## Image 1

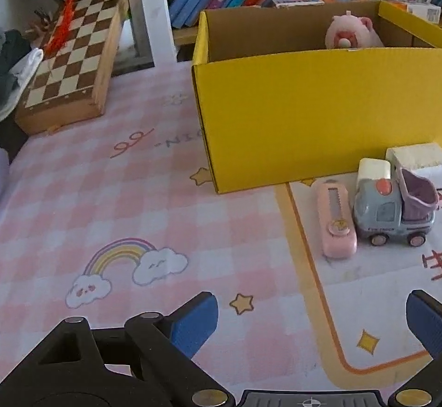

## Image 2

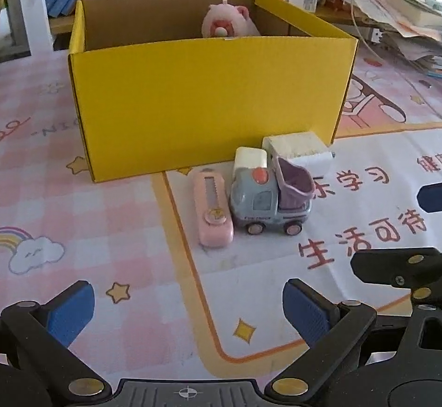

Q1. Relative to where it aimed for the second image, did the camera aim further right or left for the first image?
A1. Left

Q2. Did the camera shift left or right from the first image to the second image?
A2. Right

